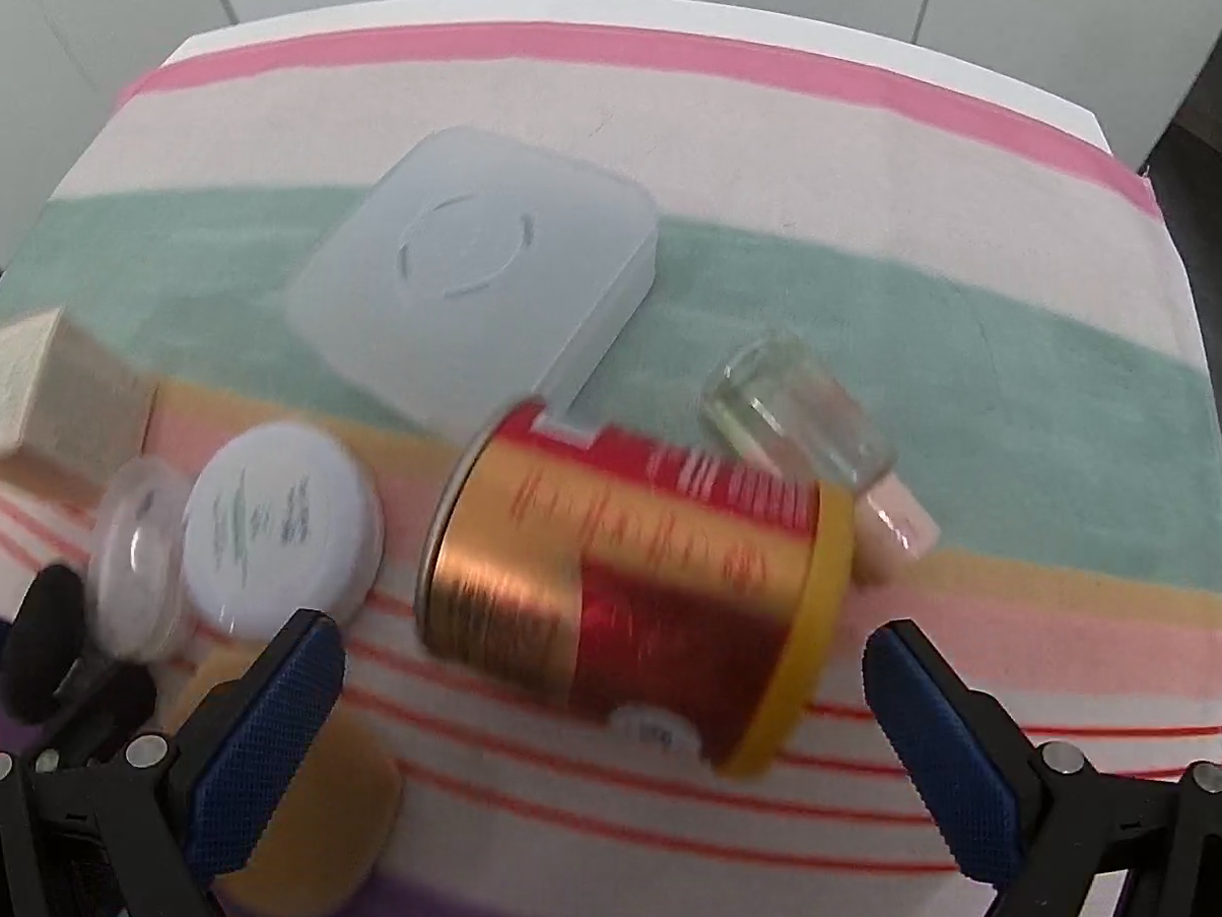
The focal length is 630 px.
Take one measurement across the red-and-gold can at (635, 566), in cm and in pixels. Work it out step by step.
Real size ≈ 4.7 cm
Opposite edges: (589, 717), (673, 447)
Apparent size = √((673 - 589)² + (717 - 447)²) = 283 px
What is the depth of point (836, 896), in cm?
10.8
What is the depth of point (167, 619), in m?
0.139
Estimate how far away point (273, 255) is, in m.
0.190
